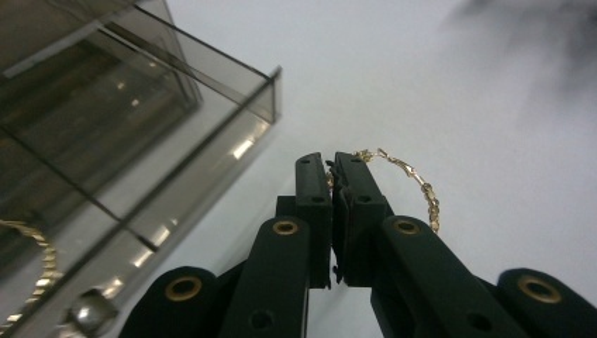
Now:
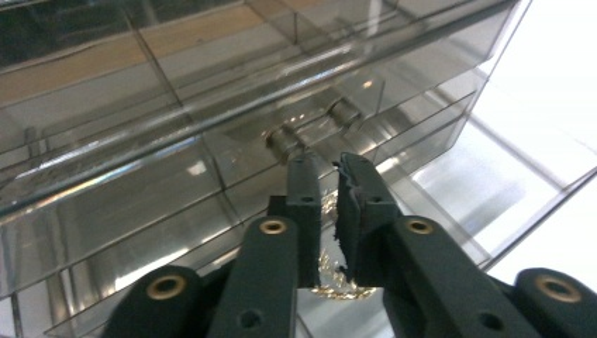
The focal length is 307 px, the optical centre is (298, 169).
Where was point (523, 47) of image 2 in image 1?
out of view
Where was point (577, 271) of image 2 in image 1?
hidden
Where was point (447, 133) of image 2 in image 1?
[172, 91]
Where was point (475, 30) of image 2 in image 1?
out of view
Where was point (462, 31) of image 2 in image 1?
out of view
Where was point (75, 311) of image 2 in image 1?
out of view
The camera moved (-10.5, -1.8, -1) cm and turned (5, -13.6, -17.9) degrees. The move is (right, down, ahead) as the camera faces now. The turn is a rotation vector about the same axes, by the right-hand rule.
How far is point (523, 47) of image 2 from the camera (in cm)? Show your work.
In image 1: out of view, so can't triangulate
Estimated depth: about 28.9 cm
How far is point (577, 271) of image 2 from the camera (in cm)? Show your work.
In image 1: hidden, so can't triangulate
Estimated depth: about 16.2 cm
